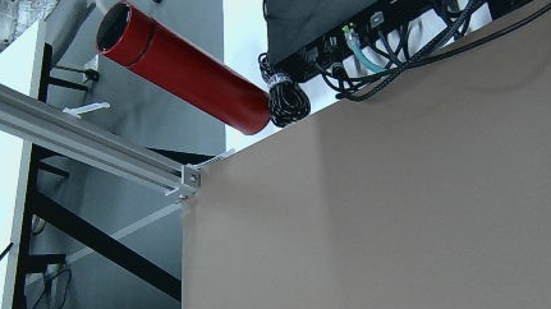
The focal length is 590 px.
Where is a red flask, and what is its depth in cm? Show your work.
Pixel: (183, 65)
Opposite edges: (102, 20), (265, 127)
Size in pixels = sqrt((265 - 102)**2 + (127 - 20)**2) = 195 px
Actual size ~ 24.2 cm
Distance = focal length * actual size / size in pixels = 590 * 24.2 / 195 = 73.2 cm
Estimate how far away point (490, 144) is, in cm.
54.5
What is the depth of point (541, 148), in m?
0.507
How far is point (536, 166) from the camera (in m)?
0.507
